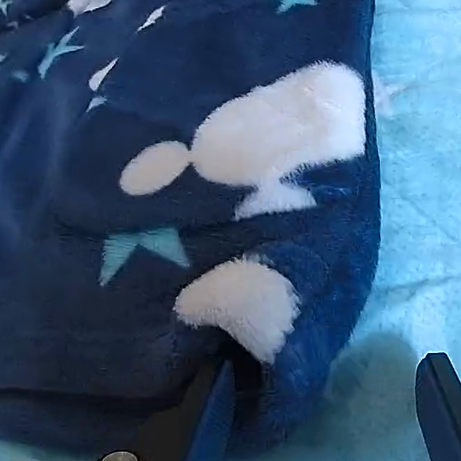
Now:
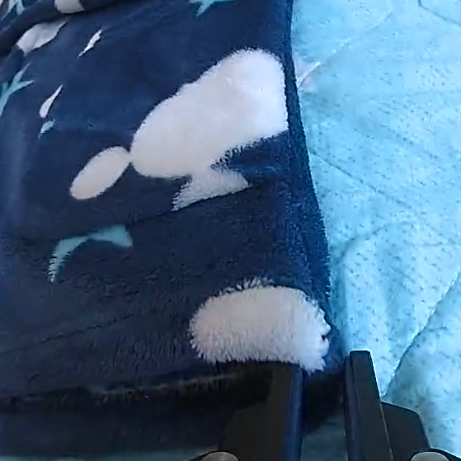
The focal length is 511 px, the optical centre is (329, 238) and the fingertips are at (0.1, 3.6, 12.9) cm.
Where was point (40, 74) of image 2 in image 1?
[92, 42]
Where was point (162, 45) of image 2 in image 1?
[237, 39]
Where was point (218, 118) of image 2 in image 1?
[292, 130]
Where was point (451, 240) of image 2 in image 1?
out of view
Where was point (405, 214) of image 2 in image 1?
out of view
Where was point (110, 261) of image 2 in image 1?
[159, 264]
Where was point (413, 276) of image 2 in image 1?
out of view
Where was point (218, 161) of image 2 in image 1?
[288, 175]
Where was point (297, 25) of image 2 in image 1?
[377, 42]
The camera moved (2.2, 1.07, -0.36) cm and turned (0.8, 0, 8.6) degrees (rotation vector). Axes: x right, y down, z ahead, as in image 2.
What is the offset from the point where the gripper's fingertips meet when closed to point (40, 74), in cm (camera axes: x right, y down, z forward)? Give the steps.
Match in image 1: (92, 42)
Lens distortion: too large to triangulate
Depth by eye ≈ 26.5 cm
Right of the camera ≈ -17.7 cm
Down from the camera ≈ -10.1 cm
Offset = (right, down, depth) − fingertips = (-17.7, -10.1, 26.5) − (0.1, 3.6, 12.9) = (-17.8, -13.7, 13.6) cm
Between the fingers? no
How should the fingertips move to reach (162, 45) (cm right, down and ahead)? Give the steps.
Match in image 1: (237, 39)
Lens distortion: too large to triangulate
Depth by eye ≈ 20.9 cm
Right of the camera ≈ -7.5 cm
Down from the camera ≈ -8.7 cm
Offset = (right, down, depth) − fingertips = (-7.5, -8.7, 20.9) − (0.1, 3.6, 12.9) = (-7.6, -12.3, 8.0) cm
Between the fingers? no
